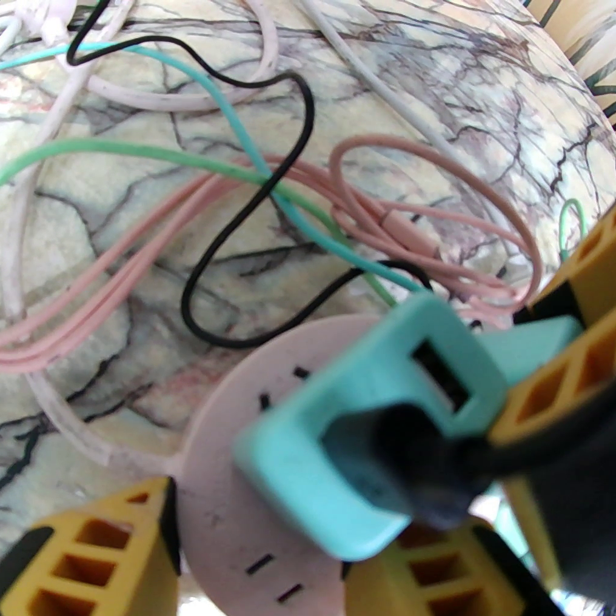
I need to know whether the round pink socket @ x=259, y=570 is less than 10 millimetres from the hand's fingertips.
Answer: no
